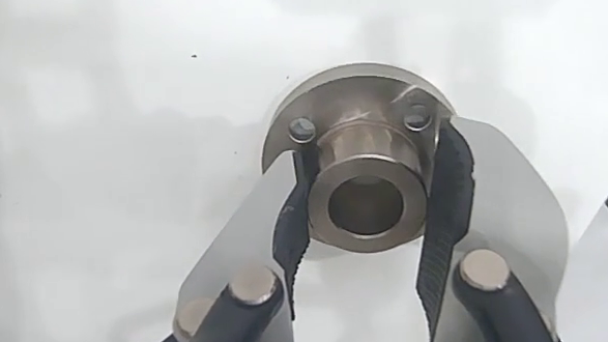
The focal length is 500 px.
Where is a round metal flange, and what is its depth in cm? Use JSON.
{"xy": [368, 123], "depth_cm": 11.8}
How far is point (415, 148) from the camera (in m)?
0.120
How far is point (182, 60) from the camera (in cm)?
12.1
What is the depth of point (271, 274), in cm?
8.5
